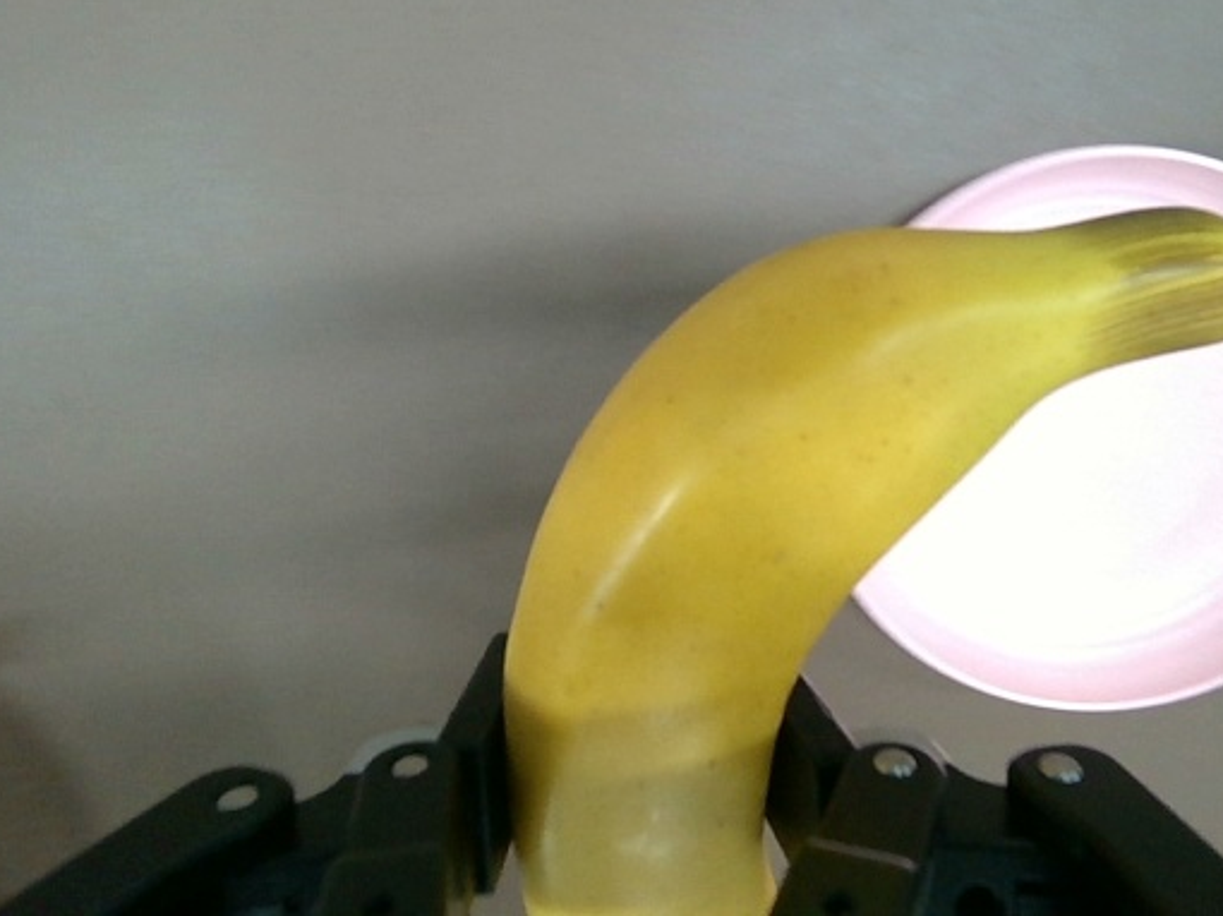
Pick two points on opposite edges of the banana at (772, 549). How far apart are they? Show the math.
True size ≈ 10.7 cm
Opposite edges: (519, 852), (1040, 231)
Apparent size = √((1040 − 519)² + (852 − 231)²) = 811 px
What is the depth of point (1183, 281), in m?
0.11
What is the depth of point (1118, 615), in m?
0.34
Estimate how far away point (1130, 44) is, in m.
0.31
